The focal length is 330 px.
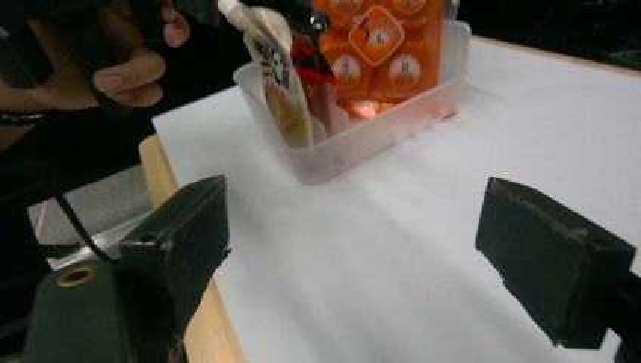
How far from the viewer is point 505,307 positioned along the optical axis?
212mm

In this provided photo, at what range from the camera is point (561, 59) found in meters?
0.44

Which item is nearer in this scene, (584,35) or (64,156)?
(64,156)

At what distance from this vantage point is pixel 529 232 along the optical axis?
0.08 metres

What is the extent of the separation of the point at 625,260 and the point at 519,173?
26.9 centimetres

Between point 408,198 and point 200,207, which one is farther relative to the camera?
point 408,198

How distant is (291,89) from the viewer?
0.952ft

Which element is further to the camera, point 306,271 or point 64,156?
point 64,156

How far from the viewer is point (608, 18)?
4.736ft

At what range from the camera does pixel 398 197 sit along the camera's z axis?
303 millimetres

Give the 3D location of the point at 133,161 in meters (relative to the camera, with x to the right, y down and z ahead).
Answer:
(-0.800, -0.085, 1.408)

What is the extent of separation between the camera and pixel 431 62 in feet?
1.23

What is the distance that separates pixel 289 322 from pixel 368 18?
12.47 inches

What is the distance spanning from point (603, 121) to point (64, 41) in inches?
18.52

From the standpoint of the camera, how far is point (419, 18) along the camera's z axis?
355 millimetres

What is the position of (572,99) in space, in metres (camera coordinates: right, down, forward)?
(0.283, -0.092, 0.365)

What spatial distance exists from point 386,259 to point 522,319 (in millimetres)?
95

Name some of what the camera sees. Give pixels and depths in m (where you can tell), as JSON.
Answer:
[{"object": "clear plastic tub", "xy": [393, 126]}, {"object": "cream pouch", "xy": [275, 74], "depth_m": 0.293}, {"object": "orange multipack", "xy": [383, 46], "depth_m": 0.369}]
